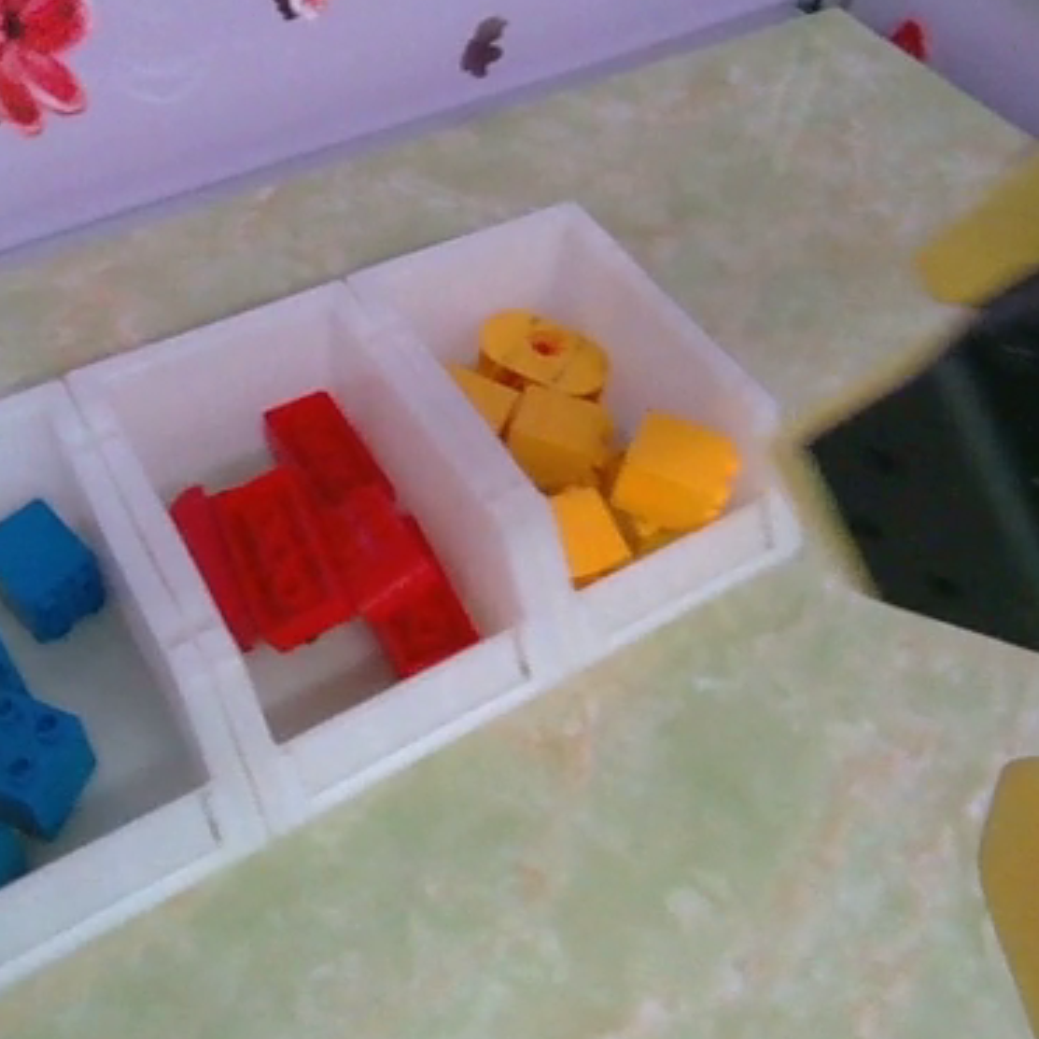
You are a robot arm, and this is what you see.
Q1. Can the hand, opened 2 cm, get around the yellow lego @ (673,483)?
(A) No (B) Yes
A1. (A) No

